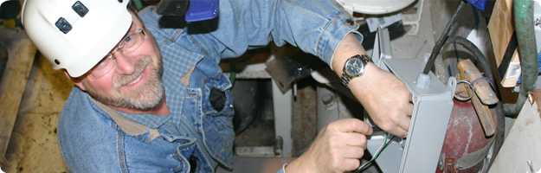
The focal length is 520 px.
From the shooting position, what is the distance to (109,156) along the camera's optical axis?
1209 millimetres

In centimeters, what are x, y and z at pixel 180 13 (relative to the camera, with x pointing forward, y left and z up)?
(115, 20, 16)

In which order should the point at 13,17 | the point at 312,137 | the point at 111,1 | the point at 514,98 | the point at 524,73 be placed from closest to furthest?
1. the point at 524,73
2. the point at 514,98
3. the point at 111,1
4. the point at 13,17
5. the point at 312,137

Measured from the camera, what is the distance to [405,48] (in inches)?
58.9

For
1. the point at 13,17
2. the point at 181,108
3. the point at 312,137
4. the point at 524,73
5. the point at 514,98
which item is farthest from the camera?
the point at 312,137

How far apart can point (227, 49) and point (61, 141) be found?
49 centimetres

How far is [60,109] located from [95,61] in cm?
63

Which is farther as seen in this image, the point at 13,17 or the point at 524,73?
the point at 13,17

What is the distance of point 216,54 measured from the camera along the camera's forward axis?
1438 mm

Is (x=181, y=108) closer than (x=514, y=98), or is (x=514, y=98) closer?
(x=514, y=98)

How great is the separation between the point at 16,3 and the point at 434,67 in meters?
1.25

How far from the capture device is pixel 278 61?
168 centimetres

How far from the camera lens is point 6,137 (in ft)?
5.01

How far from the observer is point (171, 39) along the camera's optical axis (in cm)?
134

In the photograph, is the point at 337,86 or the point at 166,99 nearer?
the point at 166,99

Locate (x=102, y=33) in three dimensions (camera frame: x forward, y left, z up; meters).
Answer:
(1.12, 0.36, 0.12)

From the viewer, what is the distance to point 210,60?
4.64ft

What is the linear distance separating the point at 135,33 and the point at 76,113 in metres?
0.26

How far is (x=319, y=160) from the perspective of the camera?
103cm

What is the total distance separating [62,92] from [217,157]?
59 centimetres

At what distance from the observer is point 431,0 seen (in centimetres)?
153

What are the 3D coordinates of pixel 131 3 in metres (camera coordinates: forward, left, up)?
(1.37, 0.37, 0.22)

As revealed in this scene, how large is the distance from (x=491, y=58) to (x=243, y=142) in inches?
53.0
